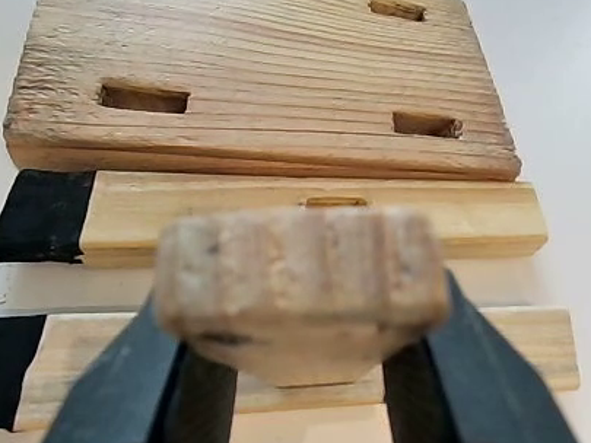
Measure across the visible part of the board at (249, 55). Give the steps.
Physical size ≈ 20.2 cm
Edges: (24, 50), (485, 61)
Apparent size = √((485 − 24)² + (61 − 50)²) = 461 px
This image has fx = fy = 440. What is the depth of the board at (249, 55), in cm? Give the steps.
Depth = focal length × physical size ÷ apparent size = 440 × 20.2 ÷ 461 = 19.3 cm
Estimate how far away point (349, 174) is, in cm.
17.9
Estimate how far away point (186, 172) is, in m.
0.165
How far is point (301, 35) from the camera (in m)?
0.199
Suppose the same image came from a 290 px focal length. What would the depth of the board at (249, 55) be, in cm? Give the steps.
Depth = focal length × physical size ÷ apparent size = 290 × 20.2 ÷ 461 = 12.7 cm
